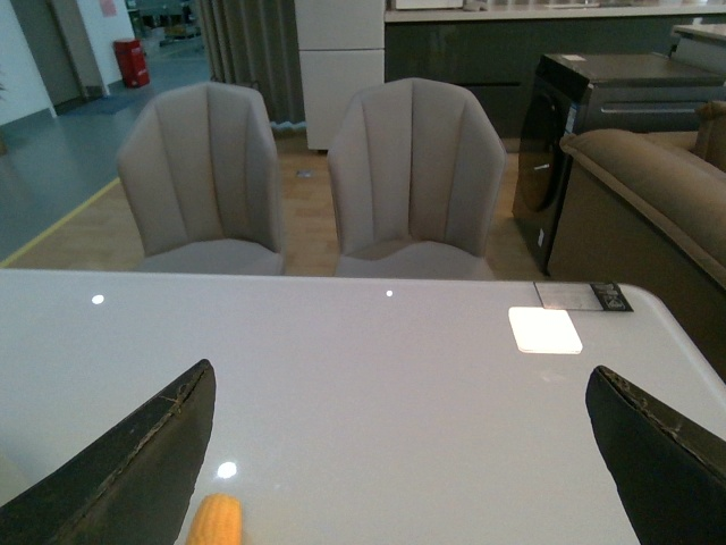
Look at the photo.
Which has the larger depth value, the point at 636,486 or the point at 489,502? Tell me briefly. The point at 489,502, I'd say.
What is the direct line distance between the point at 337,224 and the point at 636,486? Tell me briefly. ~107.2 centimetres
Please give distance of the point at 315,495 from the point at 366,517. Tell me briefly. Estimated: 5.5 centimetres.
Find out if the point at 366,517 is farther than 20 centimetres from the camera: Yes
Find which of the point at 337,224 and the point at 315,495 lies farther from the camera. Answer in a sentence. The farther one is the point at 337,224.
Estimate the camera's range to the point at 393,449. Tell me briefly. 49.9 centimetres or so.
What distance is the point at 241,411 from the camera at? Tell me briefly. Depth: 54.5 centimetres.
